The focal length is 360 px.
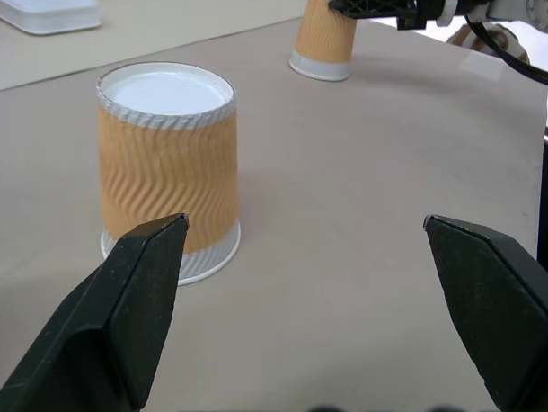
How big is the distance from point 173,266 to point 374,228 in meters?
0.166

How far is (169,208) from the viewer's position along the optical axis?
0.512 ft

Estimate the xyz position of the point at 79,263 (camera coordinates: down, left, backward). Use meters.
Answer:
(0.029, 0.099, -0.181)

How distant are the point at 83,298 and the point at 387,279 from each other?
172 millimetres

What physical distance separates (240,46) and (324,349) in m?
0.401

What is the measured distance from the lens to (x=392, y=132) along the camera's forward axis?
0.334 m

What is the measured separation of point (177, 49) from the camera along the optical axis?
410 millimetres

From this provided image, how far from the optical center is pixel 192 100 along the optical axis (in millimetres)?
150

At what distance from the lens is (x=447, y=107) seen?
15.70 inches

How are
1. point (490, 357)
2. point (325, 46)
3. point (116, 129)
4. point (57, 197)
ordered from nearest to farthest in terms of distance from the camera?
point (490, 357)
point (116, 129)
point (57, 197)
point (325, 46)

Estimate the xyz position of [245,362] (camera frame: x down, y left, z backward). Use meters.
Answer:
(0.068, 0.012, -0.155)

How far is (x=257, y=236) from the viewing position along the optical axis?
8.36 inches

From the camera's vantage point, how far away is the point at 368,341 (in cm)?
17.1

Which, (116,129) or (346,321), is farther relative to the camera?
(346,321)

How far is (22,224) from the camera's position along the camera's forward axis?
0.194 m

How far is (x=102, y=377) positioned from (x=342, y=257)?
16.4cm

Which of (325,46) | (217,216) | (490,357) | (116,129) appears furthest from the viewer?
(325,46)

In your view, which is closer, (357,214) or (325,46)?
(357,214)

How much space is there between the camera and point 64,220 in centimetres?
20.0

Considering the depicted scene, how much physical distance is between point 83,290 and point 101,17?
1.679 feet

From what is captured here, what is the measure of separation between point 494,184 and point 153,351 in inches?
12.05

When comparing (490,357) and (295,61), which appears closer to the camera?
(490,357)

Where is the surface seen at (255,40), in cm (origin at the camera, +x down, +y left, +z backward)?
(-22.6, 2.5, -48.0)
